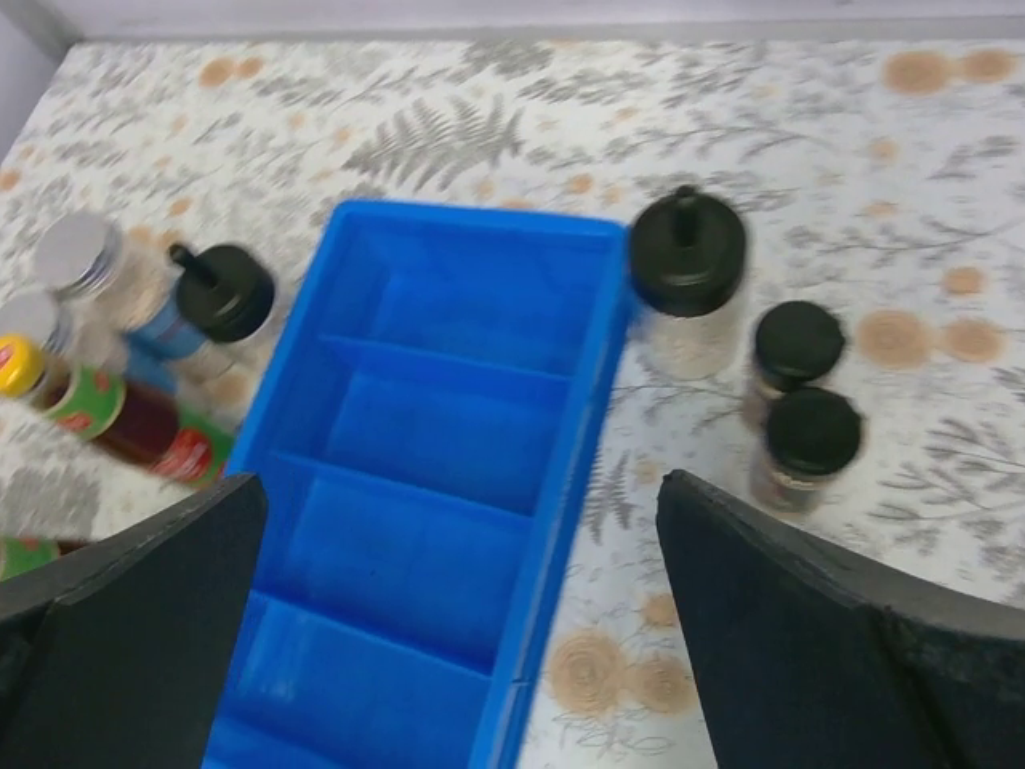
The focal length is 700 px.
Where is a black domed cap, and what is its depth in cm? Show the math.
Position in the image: (796, 340)
Edges: (754, 359), (839, 325)
Apparent span = √((839 − 754)² + (359 − 325)²) = 92 px
Actual span ≈ 4.0 cm
Depth = focal length × actual span ÷ apparent span = 700 × 4.0 ÷ 92 = 30.4 cm
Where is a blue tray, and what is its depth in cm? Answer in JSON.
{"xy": [423, 425], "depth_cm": 47.4}
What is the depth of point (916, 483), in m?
0.376
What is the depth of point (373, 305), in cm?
51.1
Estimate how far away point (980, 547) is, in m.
0.356
